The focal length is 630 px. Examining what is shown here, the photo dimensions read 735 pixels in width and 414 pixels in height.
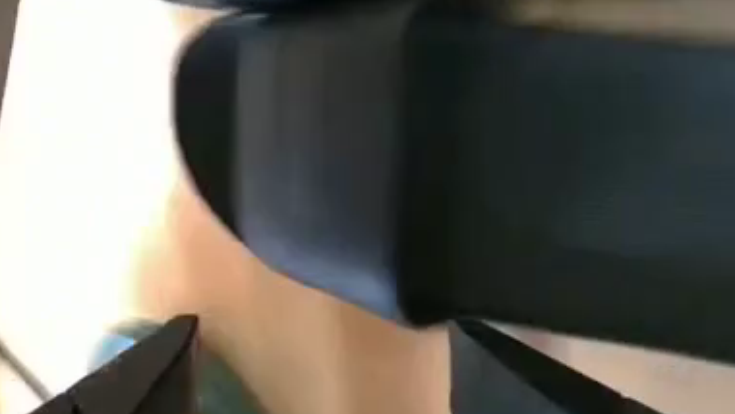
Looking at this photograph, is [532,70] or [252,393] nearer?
[532,70]

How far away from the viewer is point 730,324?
0.182 m

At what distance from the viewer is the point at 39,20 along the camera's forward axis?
33.5cm

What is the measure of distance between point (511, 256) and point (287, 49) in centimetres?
10.2

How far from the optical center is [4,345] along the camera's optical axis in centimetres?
39.3

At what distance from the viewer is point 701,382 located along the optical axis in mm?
192

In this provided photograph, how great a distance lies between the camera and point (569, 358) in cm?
20.9

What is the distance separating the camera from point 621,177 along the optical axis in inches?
7.45

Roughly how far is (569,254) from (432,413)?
83 mm

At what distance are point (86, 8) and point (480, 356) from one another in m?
0.303

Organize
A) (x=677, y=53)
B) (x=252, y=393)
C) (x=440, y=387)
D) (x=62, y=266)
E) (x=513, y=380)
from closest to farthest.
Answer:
(x=513, y=380), (x=677, y=53), (x=440, y=387), (x=252, y=393), (x=62, y=266)

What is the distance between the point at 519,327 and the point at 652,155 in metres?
0.064

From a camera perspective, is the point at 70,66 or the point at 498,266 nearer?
the point at 498,266

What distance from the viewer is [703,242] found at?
0.183 metres

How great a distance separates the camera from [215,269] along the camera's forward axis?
286 millimetres

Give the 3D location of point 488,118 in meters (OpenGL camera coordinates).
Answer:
(0.036, 0.027, -0.199)

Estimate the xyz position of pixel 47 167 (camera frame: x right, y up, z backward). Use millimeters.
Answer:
(-187, 24, -346)

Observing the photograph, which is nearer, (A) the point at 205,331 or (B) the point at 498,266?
(B) the point at 498,266

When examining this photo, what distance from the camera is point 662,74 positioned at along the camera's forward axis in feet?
0.602

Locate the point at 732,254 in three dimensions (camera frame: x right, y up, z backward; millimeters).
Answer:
(96, -13, -181)

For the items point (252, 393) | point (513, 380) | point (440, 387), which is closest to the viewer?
point (513, 380)

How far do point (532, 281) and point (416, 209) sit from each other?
0.041 m

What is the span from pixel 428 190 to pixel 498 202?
0.84 inches
